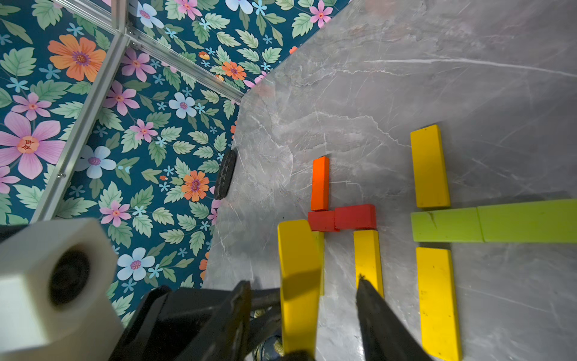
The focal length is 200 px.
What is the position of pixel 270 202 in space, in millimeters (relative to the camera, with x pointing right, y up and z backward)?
(-62, -58, -474)

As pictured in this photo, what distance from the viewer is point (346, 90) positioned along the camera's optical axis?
0.379m

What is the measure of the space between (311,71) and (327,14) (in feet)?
0.434

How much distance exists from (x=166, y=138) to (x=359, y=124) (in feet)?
2.138

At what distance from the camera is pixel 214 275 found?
0.602 metres

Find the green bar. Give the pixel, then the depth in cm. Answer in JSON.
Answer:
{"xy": [493, 222], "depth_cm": 18.1}

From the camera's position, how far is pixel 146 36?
0.647 meters

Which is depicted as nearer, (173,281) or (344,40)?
(344,40)

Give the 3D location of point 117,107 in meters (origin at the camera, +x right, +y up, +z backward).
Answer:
(-0.542, 0.192, -0.609)

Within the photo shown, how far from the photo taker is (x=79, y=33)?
0.562m

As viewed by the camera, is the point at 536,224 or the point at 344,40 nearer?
the point at 536,224

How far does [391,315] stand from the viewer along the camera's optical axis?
0.230 feet

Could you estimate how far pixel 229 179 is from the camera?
0.673 metres

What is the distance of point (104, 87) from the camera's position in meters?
0.574

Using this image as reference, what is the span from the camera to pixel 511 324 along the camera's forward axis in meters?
0.168

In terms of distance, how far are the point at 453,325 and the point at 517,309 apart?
0.164ft

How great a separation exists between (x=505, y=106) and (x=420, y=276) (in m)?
0.182

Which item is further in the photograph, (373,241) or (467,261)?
(373,241)
